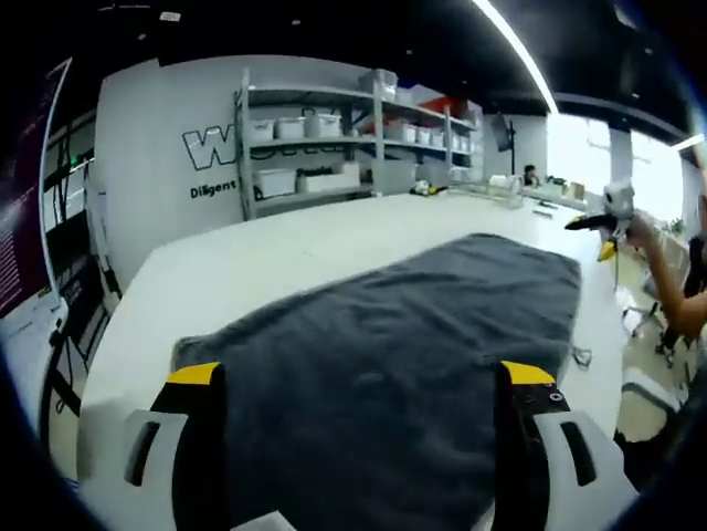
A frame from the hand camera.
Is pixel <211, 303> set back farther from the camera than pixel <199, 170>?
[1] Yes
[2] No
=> 2
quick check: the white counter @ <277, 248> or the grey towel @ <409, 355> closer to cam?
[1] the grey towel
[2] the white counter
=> 1
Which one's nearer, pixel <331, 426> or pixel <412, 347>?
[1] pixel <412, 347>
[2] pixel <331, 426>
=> 2
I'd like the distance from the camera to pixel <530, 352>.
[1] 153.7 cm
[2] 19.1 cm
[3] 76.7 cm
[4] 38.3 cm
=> 2
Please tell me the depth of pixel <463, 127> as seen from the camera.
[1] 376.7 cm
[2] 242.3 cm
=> 1
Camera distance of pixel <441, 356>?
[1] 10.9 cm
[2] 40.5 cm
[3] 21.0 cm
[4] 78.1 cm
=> 3
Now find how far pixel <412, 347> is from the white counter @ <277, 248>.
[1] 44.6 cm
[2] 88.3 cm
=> 1
